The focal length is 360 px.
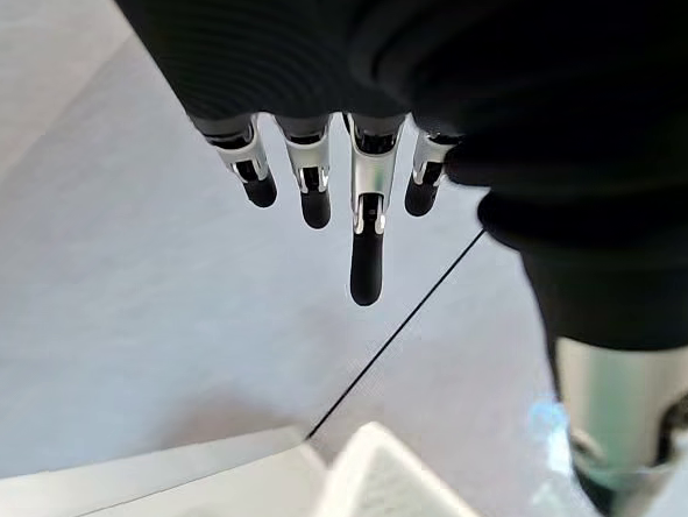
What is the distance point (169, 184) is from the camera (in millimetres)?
730

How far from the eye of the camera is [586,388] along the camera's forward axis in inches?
3.48

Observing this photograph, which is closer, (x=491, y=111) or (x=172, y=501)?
(x=491, y=111)

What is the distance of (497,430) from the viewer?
1.453 feet

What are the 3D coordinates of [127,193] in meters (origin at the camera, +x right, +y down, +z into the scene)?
(-0.424, -0.125, 0.744)

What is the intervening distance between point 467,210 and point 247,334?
39.6cm

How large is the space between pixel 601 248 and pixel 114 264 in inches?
30.32

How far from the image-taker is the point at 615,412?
3.42 inches

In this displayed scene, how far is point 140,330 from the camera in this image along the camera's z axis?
614 mm

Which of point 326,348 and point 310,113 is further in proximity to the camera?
point 326,348

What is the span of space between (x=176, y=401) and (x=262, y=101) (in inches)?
23.14

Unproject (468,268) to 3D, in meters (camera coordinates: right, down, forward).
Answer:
(0.180, 0.015, 0.521)

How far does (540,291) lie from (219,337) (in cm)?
56.5

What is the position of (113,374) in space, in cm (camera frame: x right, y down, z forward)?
(-37.2, 18.9, 59.1)

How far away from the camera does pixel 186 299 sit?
2.028 feet

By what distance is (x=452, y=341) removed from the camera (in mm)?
493

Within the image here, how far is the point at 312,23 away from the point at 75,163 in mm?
958

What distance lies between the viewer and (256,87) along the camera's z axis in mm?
71

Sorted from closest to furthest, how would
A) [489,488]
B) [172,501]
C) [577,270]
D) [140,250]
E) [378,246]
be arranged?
[577,270]
[378,246]
[172,501]
[489,488]
[140,250]

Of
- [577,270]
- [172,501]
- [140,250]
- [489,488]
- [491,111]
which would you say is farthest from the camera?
[140,250]

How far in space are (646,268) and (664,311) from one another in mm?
14

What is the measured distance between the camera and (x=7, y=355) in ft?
2.125

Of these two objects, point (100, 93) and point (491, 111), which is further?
point (100, 93)
